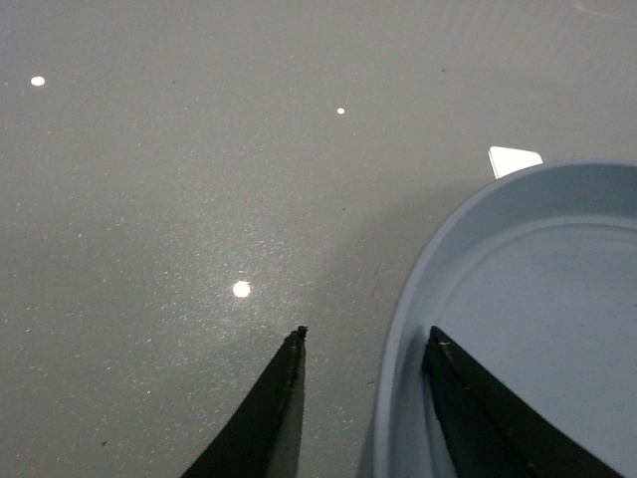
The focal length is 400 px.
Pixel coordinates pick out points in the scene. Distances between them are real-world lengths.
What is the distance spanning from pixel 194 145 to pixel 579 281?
0.14 m

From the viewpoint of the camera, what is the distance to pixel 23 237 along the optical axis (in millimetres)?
122

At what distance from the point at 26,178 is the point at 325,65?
131 mm

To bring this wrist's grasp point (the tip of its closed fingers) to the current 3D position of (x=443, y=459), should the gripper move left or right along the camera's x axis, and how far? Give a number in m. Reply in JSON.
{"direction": "right", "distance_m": 0.020}

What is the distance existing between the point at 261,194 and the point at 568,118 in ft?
0.52

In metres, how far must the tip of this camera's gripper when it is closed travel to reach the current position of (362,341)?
0.02

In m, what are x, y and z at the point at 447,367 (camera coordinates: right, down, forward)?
(0.028, 0.027, 0.086)

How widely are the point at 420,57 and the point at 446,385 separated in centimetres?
17.2

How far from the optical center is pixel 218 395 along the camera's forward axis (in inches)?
4.18

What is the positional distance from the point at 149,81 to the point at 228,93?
0.112 ft

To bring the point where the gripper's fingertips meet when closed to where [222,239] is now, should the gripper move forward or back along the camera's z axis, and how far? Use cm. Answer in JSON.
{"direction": "forward", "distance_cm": 3.0}

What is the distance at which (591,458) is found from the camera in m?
0.06

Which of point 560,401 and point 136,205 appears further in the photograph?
point 136,205

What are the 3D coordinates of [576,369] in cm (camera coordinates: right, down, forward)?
(7.3, 3.6, 11.1)

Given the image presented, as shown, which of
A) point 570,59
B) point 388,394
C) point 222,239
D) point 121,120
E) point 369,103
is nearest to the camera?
point 388,394

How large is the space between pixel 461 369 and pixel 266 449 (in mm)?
43

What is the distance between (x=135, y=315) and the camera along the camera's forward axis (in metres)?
0.11

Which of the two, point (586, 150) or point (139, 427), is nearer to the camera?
point (139, 427)

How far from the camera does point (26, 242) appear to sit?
12.2 cm

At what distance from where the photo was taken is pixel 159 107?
6.26 inches

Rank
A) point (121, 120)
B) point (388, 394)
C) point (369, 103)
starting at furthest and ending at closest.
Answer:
point (369, 103) → point (121, 120) → point (388, 394)

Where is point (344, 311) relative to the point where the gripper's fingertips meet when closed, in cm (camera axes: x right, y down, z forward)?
(-0.1, -0.1, 2.2)

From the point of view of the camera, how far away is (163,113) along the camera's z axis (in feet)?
0.52

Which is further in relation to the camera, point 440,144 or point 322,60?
point 322,60

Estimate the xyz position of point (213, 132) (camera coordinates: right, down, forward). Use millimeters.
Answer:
(-41, -43, 153)

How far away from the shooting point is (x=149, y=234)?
0.13m

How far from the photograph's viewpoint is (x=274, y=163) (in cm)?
14.9
